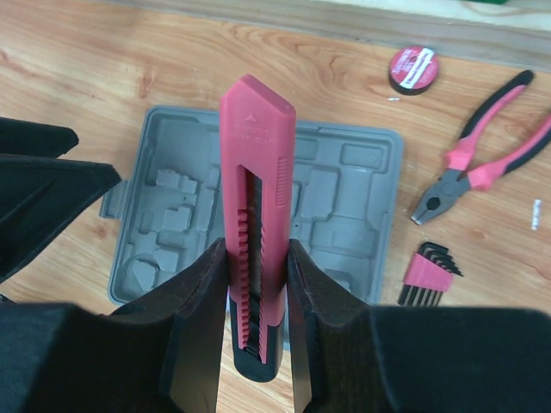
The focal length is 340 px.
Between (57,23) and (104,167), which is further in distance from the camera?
(57,23)

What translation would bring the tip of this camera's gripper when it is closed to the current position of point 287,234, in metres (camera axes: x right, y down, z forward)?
(0.011, -0.009, -0.029)

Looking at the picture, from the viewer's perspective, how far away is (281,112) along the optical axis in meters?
0.092

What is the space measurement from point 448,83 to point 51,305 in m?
0.350

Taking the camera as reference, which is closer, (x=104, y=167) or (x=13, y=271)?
(x=13, y=271)

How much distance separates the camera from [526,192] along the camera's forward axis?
28.2cm

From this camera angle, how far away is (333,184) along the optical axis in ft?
0.982

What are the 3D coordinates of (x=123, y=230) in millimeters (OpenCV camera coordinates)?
(-150, 26, 334)

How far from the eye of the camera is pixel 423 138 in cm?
30.5

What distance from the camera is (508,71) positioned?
29.6 cm

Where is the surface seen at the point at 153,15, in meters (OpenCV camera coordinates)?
(-0.137, -0.216, 0.380)

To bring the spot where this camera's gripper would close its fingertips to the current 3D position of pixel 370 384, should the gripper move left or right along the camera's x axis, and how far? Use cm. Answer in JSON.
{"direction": "right", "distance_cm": 1.6}

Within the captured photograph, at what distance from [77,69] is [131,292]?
27.2 cm

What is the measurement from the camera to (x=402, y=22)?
0.927 ft

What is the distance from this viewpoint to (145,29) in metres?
0.380

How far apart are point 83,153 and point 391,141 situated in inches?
13.03

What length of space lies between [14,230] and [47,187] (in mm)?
26

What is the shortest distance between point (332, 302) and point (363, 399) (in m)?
0.044

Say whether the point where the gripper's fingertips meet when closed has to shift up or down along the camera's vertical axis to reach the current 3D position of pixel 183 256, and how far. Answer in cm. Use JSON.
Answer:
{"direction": "down", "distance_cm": 3.2}

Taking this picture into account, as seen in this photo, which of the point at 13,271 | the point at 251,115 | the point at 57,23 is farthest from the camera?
the point at 57,23

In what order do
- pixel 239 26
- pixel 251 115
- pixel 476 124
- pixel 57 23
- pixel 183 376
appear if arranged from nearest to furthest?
pixel 183 376, pixel 251 115, pixel 476 124, pixel 239 26, pixel 57 23

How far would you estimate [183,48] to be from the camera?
36.7 cm

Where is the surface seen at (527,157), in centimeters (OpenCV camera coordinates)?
(20.7, -3.8, 27.0)

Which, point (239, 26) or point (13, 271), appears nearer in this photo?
point (13, 271)

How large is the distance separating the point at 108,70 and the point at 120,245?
207 mm

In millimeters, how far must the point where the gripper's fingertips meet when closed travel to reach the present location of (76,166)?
114

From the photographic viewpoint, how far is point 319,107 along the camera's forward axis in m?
0.328
